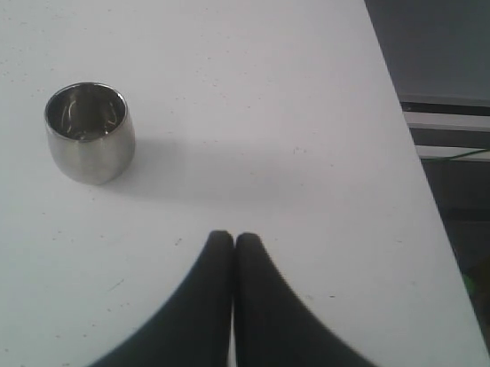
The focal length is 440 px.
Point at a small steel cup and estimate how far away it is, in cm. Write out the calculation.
Pixel: (71, 110)
Opposite edges: (77, 83), (102, 183)
Size in the image = √((102 − 77)² + (183 − 83)²) = 103 px
Real size ≈ 9.2 cm
Distance = focal length × real size / size in the image = 440 × 9.2 / 103 = 39.3 cm
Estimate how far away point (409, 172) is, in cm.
47.0
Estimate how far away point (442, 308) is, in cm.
38.3
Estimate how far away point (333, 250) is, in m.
0.404
